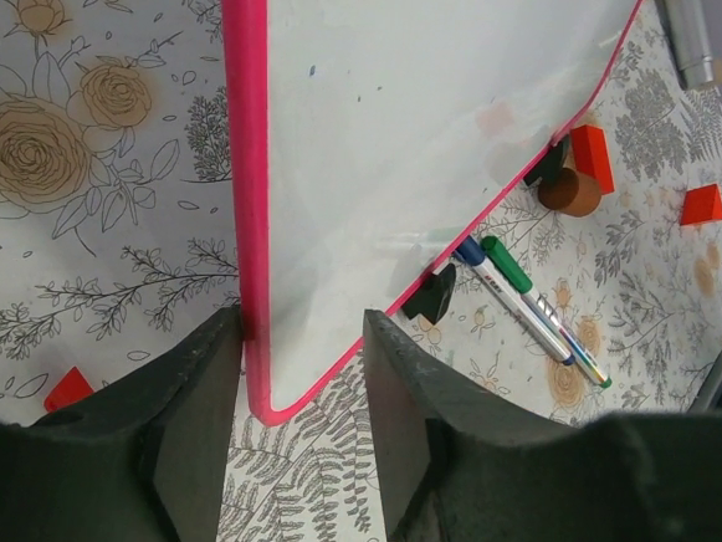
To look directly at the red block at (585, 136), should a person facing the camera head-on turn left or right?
left
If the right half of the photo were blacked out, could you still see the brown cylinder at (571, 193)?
no
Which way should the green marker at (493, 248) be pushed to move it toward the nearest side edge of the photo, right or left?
right
